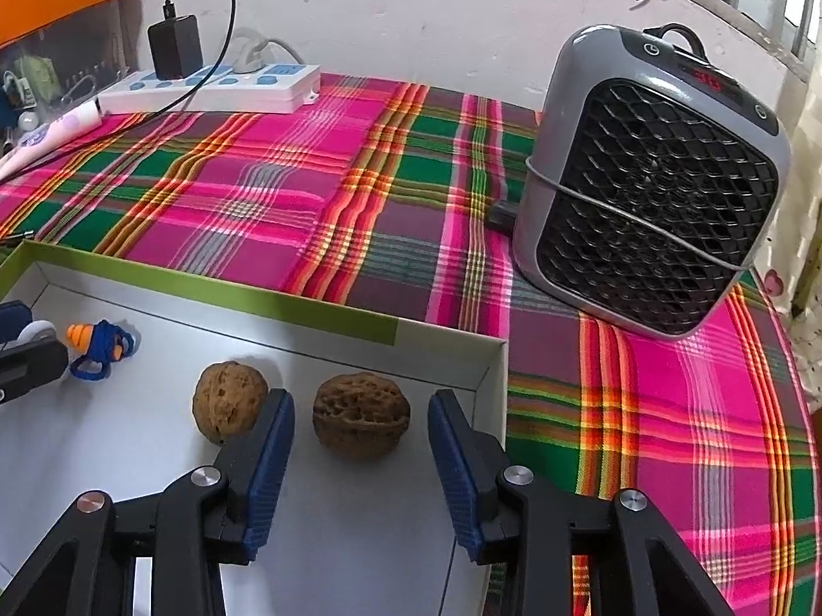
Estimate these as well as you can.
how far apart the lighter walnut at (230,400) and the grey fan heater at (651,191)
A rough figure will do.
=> 17 centimeters
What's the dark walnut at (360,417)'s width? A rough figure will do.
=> 3 centimeters
